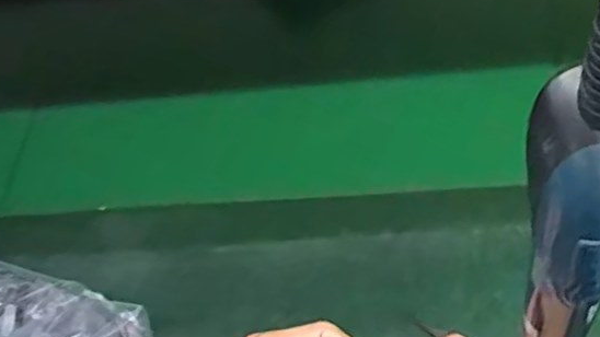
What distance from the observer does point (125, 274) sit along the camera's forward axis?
51.3 centimetres

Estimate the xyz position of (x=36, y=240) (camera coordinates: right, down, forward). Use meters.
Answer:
(-0.193, 0.055, 0.546)

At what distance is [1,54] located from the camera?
2.538 feet

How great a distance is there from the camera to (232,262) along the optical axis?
20.75 inches

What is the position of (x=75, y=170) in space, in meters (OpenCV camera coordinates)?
(-0.187, 0.003, 0.620)

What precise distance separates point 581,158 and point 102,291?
1.215 ft

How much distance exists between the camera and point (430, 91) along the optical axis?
0.560 m

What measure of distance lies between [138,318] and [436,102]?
27.5 centimetres

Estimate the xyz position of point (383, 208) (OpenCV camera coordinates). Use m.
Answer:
(0.065, 0.031, 0.543)

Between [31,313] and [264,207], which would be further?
[264,207]

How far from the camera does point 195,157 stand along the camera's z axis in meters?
0.622

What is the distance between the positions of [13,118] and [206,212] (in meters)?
0.213

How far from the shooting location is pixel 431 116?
0.556m

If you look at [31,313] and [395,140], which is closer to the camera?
[31,313]

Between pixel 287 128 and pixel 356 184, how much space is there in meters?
0.082

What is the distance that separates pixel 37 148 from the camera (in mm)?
626

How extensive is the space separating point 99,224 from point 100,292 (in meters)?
0.059

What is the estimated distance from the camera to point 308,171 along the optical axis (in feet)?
1.965

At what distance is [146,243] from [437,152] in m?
0.231

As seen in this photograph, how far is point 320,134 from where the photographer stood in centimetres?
60.1
